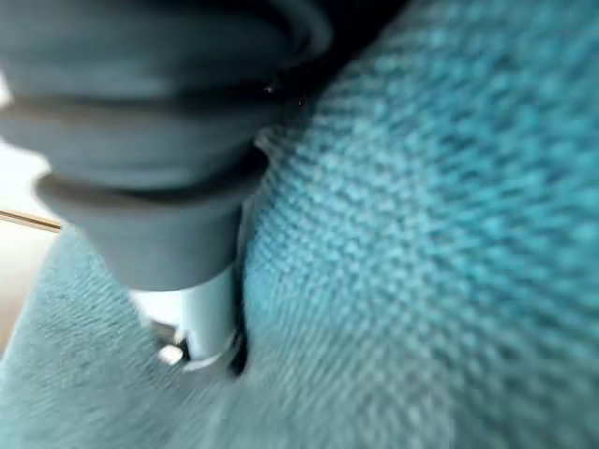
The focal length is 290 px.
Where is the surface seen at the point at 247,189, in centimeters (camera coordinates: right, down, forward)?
(-0.9, -1.1, 6.7)

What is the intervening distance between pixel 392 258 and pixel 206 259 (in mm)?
47

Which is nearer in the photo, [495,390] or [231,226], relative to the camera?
[495,390]

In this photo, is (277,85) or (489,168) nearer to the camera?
(489,168)

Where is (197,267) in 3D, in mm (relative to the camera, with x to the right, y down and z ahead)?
(-24, 8, 78)

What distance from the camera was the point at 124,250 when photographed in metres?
0.07

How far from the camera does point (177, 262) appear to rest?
76 millimetres

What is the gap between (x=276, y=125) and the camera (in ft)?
0.23

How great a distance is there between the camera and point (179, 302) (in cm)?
8.3

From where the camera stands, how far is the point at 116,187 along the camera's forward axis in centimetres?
6.0

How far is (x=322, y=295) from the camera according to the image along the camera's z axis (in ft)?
0.22

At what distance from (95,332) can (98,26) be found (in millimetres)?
95

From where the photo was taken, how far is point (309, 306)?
0.229ft

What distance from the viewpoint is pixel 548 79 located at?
3.6 cm

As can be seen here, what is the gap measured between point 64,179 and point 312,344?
0.213 ft

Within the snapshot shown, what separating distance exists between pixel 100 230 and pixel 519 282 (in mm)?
79

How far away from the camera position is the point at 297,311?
72 mm

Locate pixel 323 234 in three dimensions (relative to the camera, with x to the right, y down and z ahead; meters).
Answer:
(0.008, -0.001, 0.065)

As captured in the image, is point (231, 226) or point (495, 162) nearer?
point (495, 162)

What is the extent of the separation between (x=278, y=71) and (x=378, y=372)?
62 mm
